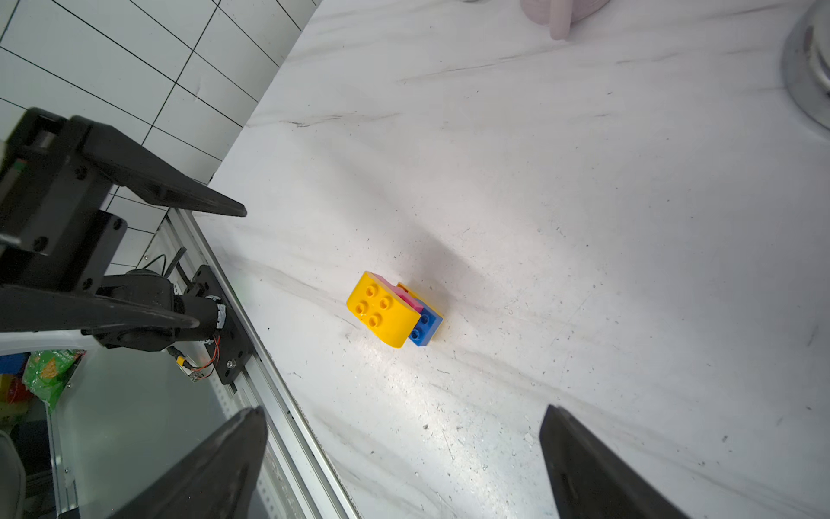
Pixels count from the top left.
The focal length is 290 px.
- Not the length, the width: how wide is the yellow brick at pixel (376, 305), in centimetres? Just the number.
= 3.5
